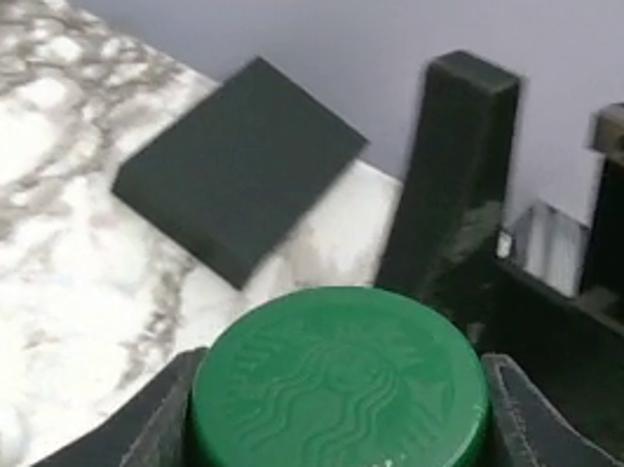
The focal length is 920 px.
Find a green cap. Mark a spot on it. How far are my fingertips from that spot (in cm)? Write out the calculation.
Where the fingertips would meet: pixel (348, 377), depth ≈ 14.9 cm
Green cap: pixel (338, 402), depth ≈ 12.1 cm
Ahead = object depth - fingertip depth = 12.1 - 14.9 = -2.8 cm
Right of the fingertips ≈ 0.0 cm
Down from the fingertips ≈ 0.0 cm
Total distance = √(ahead² + right² + down²) = √((-2.8)² + 0.0² + 0.0²) = 2.8 cm
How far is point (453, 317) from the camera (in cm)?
20.4
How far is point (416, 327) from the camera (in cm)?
13.1
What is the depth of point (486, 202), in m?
0.194
